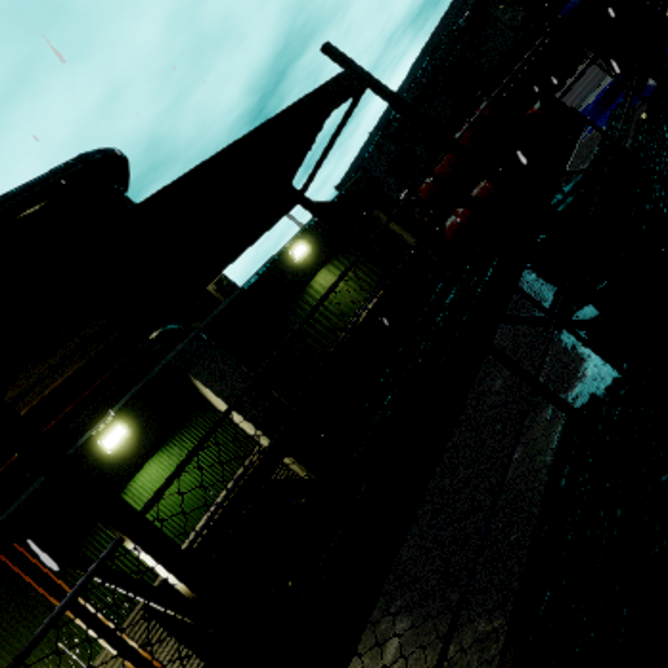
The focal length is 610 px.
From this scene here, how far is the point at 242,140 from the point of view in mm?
4543

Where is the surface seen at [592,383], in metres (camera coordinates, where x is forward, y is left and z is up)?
(7.66, -3.20, -0.57)

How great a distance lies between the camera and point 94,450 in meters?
11.4

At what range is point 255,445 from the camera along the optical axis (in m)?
12.7

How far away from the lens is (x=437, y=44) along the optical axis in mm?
46800

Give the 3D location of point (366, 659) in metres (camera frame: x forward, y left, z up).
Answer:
(8.40, -0.42, -4.04)

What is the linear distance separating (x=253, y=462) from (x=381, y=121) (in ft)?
151

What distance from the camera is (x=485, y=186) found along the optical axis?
6207mm

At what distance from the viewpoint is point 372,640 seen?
8.64 metres

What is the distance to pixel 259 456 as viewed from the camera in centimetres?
1214

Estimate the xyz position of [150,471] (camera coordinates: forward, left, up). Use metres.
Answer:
(11.58, 3.31, -2.39)

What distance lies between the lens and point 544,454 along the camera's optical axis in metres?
7.60

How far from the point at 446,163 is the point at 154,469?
8.01 meters

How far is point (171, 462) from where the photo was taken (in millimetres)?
11828
